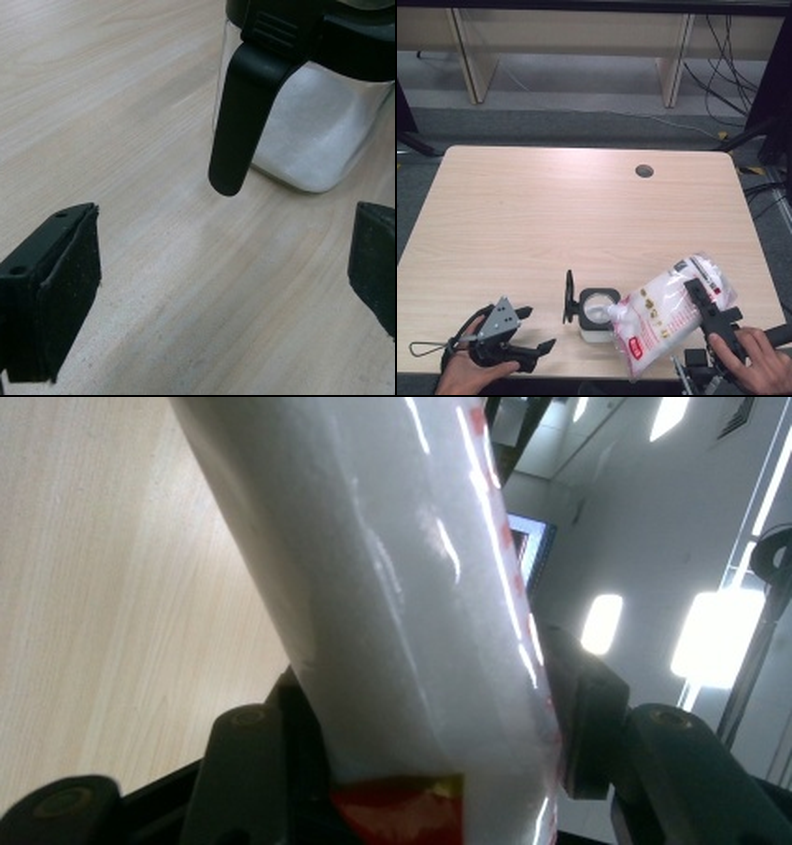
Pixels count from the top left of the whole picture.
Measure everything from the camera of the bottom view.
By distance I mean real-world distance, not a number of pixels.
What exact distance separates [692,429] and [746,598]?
52.54 inches

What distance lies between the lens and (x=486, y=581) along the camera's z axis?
2.55 inches

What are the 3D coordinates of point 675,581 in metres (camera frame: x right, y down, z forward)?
(1.852, -0.264, 2.668)

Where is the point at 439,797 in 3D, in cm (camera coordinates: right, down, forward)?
(0.8, 3.2, 7.2)

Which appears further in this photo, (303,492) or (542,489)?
(542,489)

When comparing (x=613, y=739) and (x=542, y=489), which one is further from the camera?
(x=542, y=489)

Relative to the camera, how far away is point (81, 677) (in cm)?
15.8

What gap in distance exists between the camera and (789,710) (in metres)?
1.94

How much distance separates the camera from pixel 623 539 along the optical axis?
10.154ft

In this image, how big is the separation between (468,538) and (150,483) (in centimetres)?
16.5

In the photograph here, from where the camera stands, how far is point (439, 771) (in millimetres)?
73

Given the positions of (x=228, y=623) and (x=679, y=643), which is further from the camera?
(x=679, y=643)

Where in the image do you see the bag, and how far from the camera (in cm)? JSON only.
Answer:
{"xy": [412, 612], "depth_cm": 6.4}

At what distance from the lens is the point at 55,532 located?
134mm

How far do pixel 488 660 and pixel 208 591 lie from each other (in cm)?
21.2

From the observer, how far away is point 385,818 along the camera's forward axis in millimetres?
71

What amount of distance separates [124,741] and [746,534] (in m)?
3.14

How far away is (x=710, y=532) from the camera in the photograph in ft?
8.36
